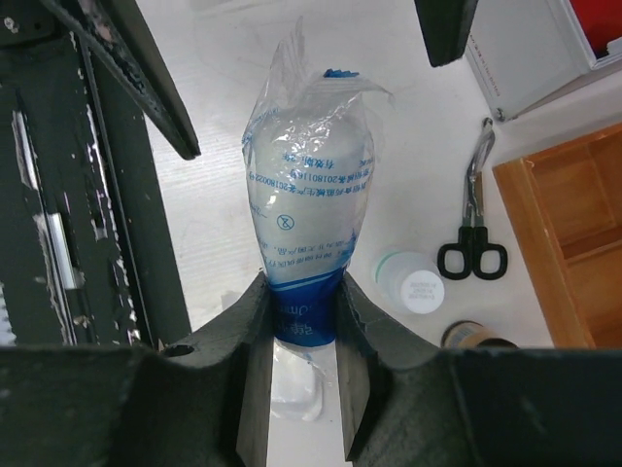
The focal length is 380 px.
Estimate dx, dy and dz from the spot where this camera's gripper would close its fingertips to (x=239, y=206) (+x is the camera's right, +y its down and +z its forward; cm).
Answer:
(-6.3, -4.2, 19.4)

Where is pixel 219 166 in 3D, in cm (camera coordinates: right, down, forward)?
(-8.3, -6.2, 34.4)

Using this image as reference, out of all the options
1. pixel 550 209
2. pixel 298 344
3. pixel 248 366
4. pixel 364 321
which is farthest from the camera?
pixel 550 209

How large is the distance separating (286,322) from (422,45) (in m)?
0.313

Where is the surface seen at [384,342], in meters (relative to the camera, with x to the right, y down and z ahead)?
(0.015, 0.023, 0.079)

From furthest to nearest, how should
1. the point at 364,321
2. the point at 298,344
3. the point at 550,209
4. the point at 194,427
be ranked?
the point at 550,209 > the point at 298,344 > the point at 364,321 > the point at 194,427

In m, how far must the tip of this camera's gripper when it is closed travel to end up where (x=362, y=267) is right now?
0.199

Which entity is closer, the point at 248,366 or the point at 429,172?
the point at 248,366

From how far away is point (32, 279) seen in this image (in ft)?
1.117

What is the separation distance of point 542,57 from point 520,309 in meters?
0.209

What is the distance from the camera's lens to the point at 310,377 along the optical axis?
326 millimetres

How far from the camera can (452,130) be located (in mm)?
341

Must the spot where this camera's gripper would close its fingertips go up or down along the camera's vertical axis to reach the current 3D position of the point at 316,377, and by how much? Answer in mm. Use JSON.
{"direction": "down", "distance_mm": 107}

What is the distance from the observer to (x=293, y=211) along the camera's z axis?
0.098m

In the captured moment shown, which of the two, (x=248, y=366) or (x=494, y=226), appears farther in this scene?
(x=494, y=226)

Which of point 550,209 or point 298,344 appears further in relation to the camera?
point 550,209

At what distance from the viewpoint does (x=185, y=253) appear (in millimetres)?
345

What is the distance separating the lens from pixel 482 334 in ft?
0.976

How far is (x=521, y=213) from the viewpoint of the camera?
0.321m

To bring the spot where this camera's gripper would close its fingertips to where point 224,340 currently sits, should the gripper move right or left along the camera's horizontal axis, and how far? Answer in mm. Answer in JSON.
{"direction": "left", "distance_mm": 17}

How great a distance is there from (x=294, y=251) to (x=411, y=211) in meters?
0.255

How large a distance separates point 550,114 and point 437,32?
0.291 metres

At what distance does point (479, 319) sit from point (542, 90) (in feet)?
0.637

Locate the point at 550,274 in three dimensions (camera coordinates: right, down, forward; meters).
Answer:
(0.197, 0.033, 0.309)

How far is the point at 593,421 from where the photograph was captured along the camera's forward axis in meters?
0.031

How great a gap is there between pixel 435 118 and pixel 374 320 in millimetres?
295

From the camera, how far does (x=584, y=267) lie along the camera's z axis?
0.338m
